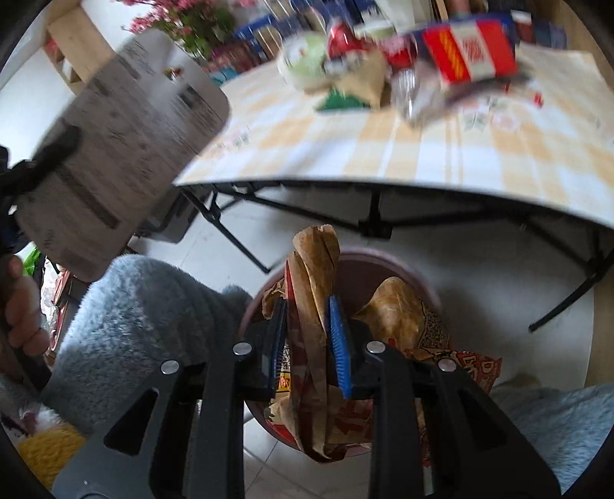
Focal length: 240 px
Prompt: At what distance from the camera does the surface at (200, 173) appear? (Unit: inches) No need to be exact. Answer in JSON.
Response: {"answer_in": 9}

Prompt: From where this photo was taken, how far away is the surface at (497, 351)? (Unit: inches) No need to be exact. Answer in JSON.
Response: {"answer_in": 15}

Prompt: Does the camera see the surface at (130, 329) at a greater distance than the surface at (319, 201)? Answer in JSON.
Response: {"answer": false}

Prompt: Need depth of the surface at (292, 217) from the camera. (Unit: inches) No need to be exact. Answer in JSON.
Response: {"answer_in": 34}

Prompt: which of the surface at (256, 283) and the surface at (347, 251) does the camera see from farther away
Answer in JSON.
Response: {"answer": "surface at (256, 283)"}

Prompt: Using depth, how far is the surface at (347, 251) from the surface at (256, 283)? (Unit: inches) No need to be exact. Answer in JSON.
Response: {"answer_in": 21}

